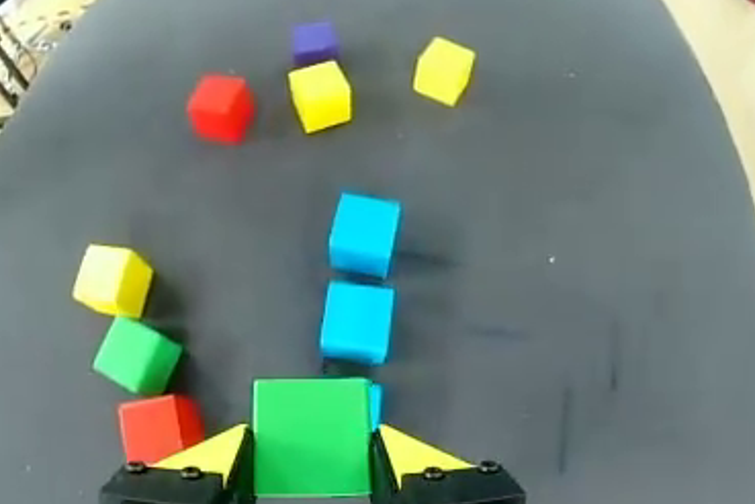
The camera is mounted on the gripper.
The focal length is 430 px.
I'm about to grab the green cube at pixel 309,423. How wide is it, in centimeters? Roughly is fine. Approximately 3 centimeters
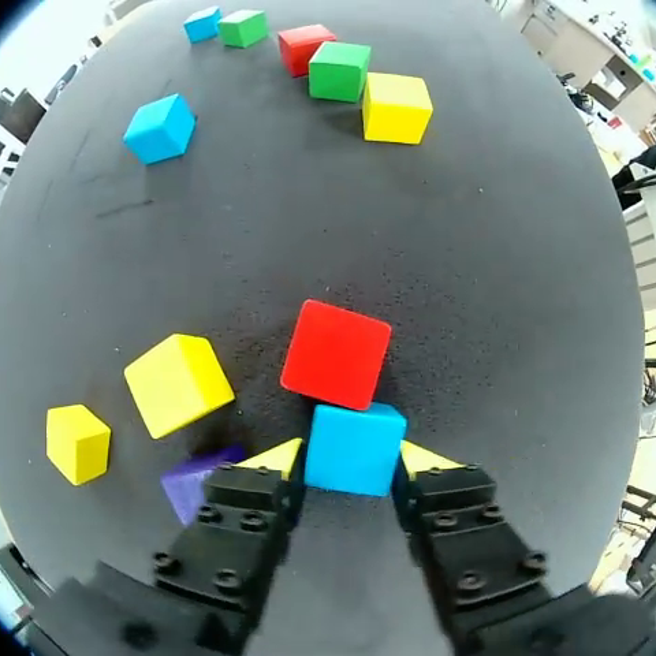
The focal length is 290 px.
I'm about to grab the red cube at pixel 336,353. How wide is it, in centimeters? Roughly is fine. Approximately 3 centimeters
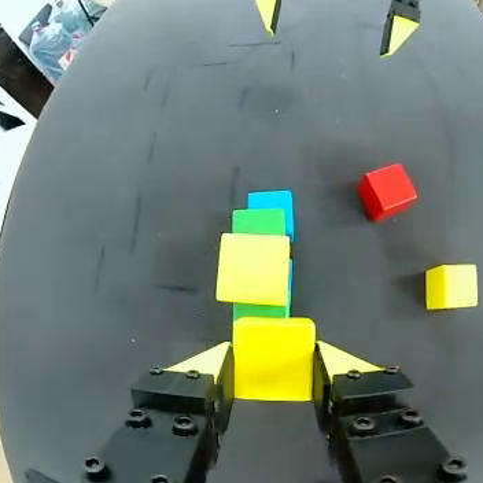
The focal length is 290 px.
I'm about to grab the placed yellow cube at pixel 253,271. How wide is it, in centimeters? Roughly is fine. Approximately 3 centimeters
